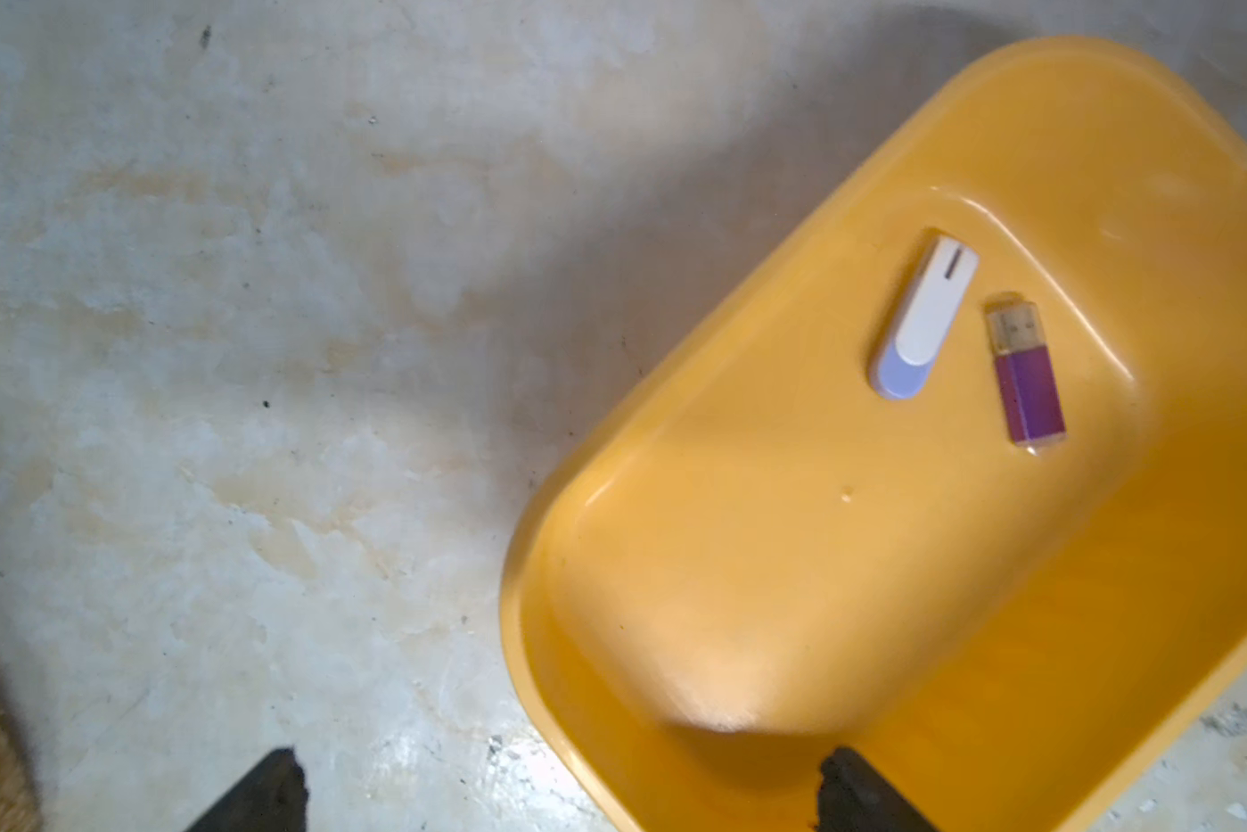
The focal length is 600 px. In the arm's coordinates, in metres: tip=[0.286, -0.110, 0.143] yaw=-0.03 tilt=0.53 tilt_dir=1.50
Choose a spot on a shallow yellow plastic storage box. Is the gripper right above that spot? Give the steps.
Shallow yellow plastic storage box: at (799, 566)
Going straight down, the gripper lands at: (570, 605)
Gap right in the picture ≈ 0.086 m
Gap up in the picture ≈ 0.014 m
Picture right, in the arm's axes = (cos(yaw), sin(yaw)) = (cos(-0.03), sin(-0.03)) = (1.000, -0.030)
Picture up, in the arm's axes = (-sin(yaw), cos(yaw)) = (0.030, 1.000)
Move = gap right × picture right + gap up × picture up = 0.086 × (1.000, -0.030) + 0.014 × (0.030, 1.000) = (0.086, 0.011) m
Target = tip + move = (0.286, -0.110) + (0.086, 0.011) = (0.372, -0.099) m
Length of the move = √(0.086² + 0.011²) = 0.087 m
Lined up (within 0.02 m)? 0.087 ≥ 0.02, so no
